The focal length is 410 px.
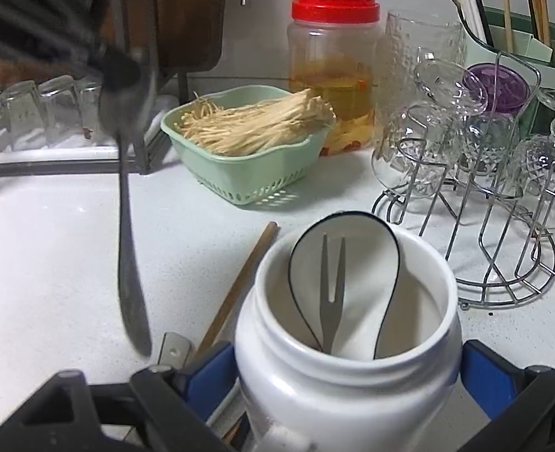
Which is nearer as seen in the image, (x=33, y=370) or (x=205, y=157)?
(x=33, y=370)

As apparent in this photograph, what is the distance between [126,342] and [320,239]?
0.186 metres

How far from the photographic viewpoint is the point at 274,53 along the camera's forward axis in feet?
1.629

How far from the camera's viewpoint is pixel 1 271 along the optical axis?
31.8 centimetres

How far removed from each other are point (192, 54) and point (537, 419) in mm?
450

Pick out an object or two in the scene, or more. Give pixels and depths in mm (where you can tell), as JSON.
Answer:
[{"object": "two-pronged steel fork", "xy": [331, 316], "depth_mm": 145}, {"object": "speckled white tabletop", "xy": [31, 283], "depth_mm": 306}, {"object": "glossy white wide-mouthed ceramic jar", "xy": [348, 367]}]

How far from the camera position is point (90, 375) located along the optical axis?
24.2cm

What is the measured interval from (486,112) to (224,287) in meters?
0.235

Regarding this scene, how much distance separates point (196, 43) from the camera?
0.419 meters

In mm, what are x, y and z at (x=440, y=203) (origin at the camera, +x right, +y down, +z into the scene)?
(150, -22, 365)

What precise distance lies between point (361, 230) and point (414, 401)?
6.0 cm

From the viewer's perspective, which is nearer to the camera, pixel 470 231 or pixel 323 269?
pixel 323 269

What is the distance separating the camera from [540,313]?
0.863 feet

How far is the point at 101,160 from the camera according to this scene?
0.426 m

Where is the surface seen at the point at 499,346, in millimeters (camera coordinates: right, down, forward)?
(149, 82, 246)

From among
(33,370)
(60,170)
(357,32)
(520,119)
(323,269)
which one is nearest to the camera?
(323,269)

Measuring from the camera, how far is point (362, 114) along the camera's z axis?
435 millimetres

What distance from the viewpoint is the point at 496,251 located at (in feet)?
1.008
